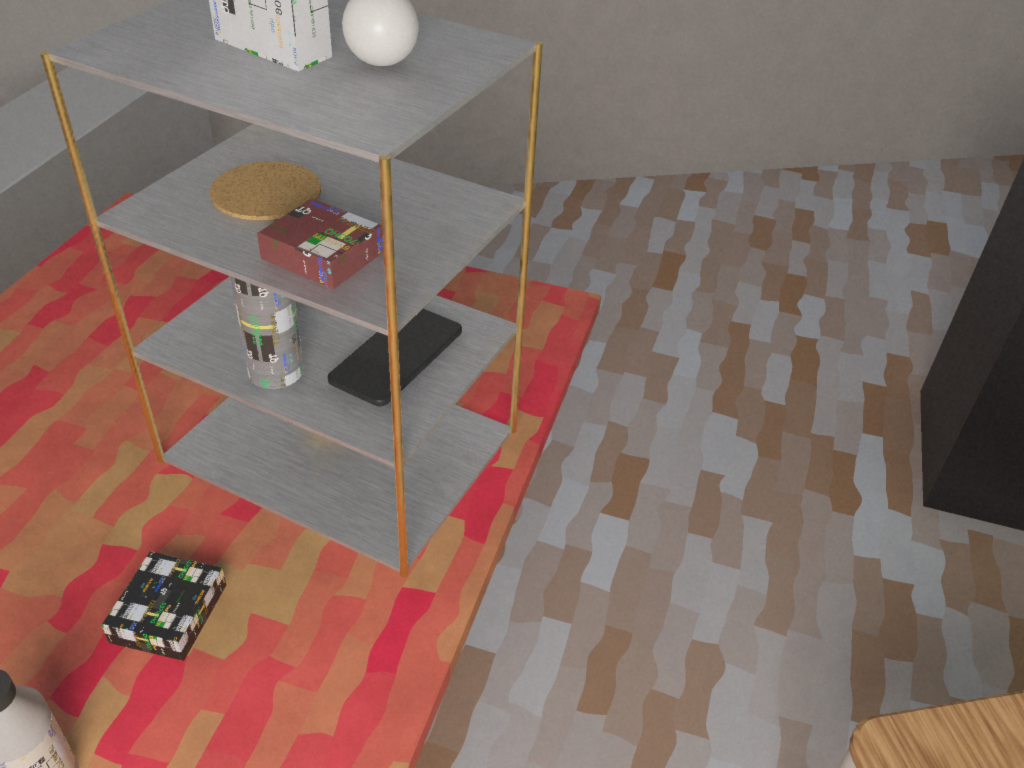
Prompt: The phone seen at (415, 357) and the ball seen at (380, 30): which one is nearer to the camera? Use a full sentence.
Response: Of the phone seen at (415, 357) and the ball seen at (380, 30), the lower depth value goes to the ball.

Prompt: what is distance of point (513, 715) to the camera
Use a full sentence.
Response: The distance from the camera to point (513, 715) is 166 cm.

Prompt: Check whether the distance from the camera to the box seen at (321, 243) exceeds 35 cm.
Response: yes

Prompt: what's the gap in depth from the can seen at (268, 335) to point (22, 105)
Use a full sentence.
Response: The front-to-back separation from the can seen at (268, 335) back to point (22, 105) is 110 cm.

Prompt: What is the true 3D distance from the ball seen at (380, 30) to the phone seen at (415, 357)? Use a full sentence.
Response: The distance from the ball seen at (380, 30) to the phone seen at (415, 357) is 33 cm.

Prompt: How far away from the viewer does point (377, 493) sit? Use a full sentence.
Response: The range from the camera to point (377, 493) is 102 cm.

